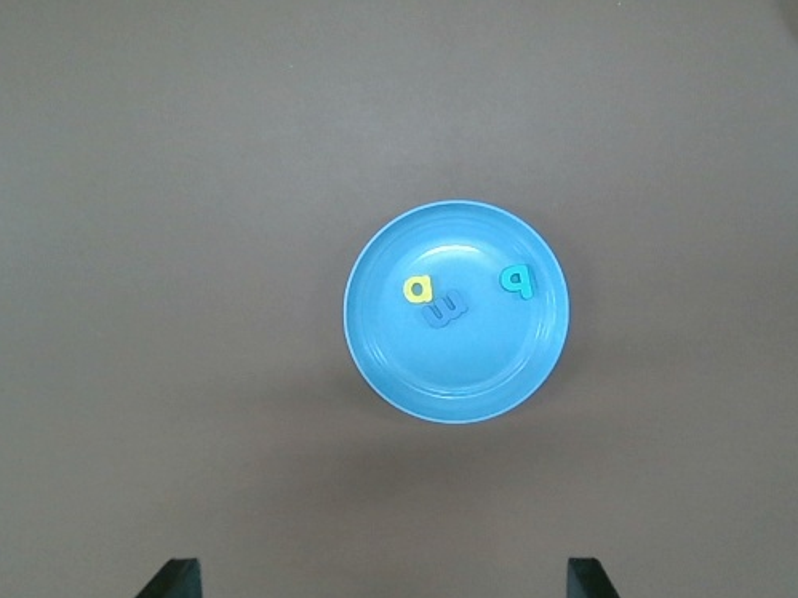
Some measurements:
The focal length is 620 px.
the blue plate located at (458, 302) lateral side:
Right.
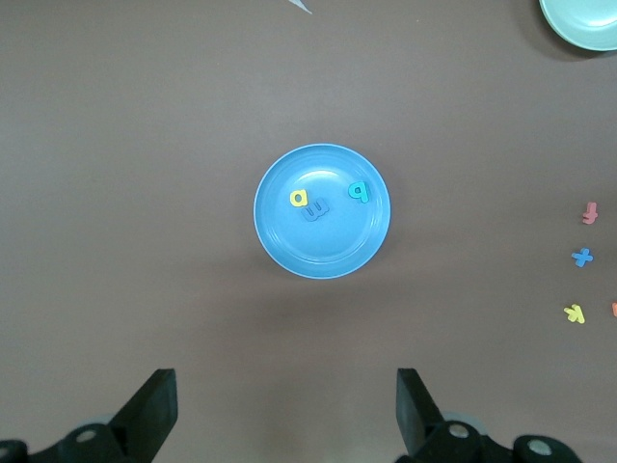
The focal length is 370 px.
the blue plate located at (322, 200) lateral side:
Right.
